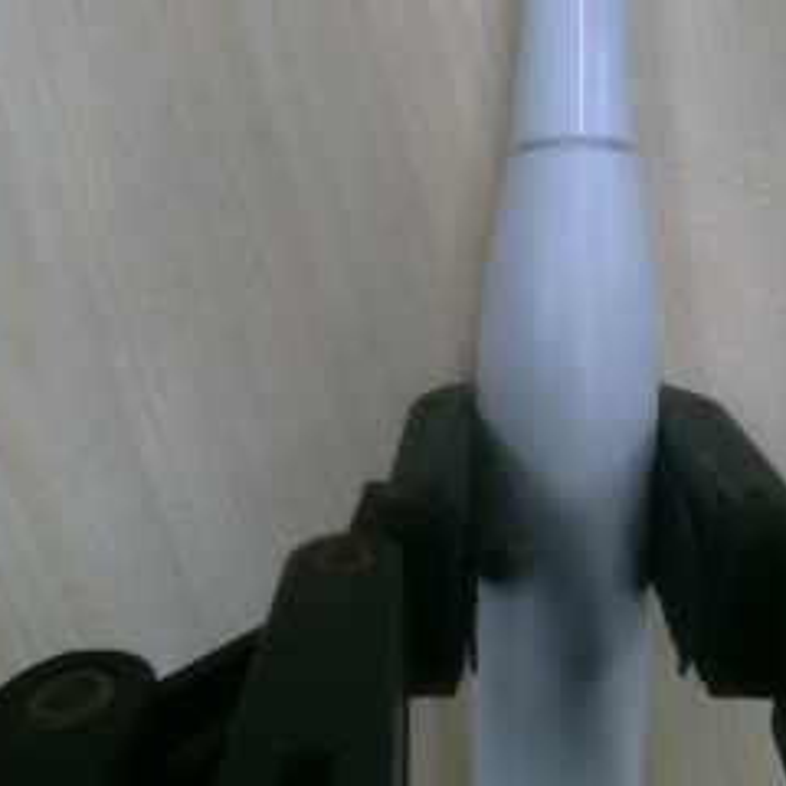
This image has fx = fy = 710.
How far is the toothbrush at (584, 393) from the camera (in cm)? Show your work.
Real size ≈ 2.2 cm
Endpoints: (479, 392), (656, 394)
Apparent size = sqrt((656 - 479)^2 + (394 - 392)^2) = 177 px
Depth = focal length * real size / apparent size = 710 * 2.2 / 177 = 8.8 cm
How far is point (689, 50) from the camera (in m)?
0.103
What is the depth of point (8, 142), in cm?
10.5
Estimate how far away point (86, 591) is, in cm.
12.0
